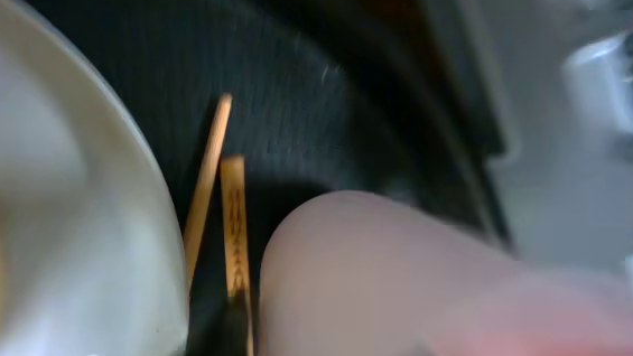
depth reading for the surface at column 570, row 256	142 mm
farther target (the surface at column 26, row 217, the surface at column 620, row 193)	The surface at column 620, row 193
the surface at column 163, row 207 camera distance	108 mm
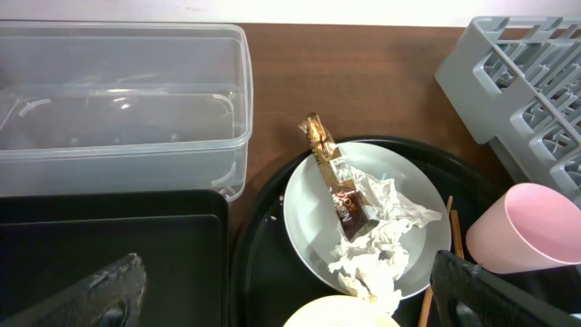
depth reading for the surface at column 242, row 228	308 mm
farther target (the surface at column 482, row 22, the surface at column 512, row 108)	The surface at column 482, row 22
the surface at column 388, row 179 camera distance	339 mm
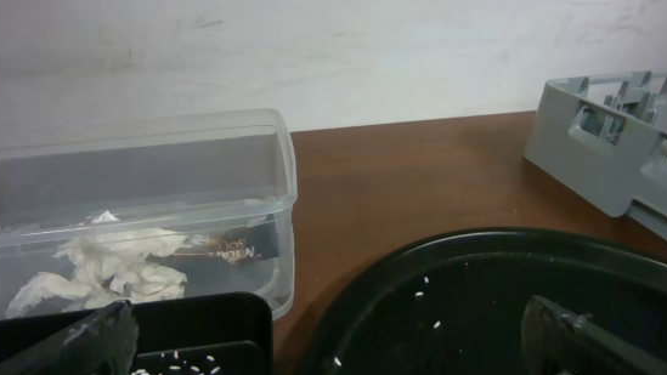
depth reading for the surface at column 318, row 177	498 mm
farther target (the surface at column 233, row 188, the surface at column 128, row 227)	The surface at column 233, row 188
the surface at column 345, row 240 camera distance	392 mm
